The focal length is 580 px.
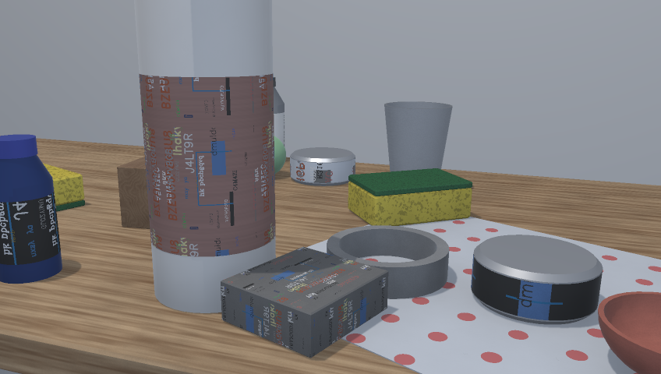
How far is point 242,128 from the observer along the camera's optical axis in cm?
36.8

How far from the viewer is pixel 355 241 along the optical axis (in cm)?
48.3

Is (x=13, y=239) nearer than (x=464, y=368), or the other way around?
(x=464, y=368)

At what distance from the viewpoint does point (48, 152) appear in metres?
0.924

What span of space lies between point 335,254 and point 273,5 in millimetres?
675

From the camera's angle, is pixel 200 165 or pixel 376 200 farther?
pixel 376 200

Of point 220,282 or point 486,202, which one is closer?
point 220,282

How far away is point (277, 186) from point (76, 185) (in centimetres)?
22.9

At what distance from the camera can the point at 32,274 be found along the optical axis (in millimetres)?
436

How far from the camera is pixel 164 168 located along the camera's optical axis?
1.216 ft

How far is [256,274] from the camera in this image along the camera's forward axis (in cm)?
38.1

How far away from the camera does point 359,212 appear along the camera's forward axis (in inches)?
23.43

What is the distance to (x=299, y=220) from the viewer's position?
0.592 metres

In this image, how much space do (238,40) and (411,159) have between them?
0.364m

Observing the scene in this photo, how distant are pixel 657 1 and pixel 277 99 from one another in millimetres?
551

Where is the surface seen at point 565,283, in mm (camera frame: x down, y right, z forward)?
(60, 148, 366)

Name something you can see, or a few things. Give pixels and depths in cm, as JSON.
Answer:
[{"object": "cup", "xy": [416, 134], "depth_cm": 66.9}, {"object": "bottle", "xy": [26, 213], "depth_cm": 42.5}, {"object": "sponge", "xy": [409, 196], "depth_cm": 56.9}]

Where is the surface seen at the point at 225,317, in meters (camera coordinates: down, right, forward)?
(0.084, -0.067, 0.375)
